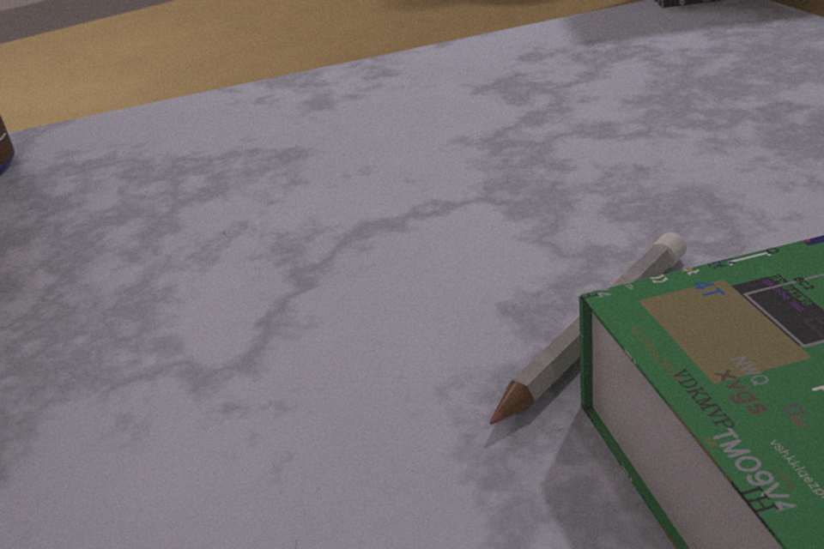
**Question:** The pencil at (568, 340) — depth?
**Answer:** Its depth is about 210 millimetres.

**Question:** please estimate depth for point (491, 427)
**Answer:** 198 millimetres from the camera.

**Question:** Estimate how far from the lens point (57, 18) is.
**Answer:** About 3839 millimetres.

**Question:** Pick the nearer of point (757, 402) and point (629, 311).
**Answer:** Going with point (757, 402).

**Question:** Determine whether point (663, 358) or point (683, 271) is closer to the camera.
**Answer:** That would be point (663, 358).

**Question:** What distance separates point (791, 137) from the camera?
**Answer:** I'd say 312 millimetres.

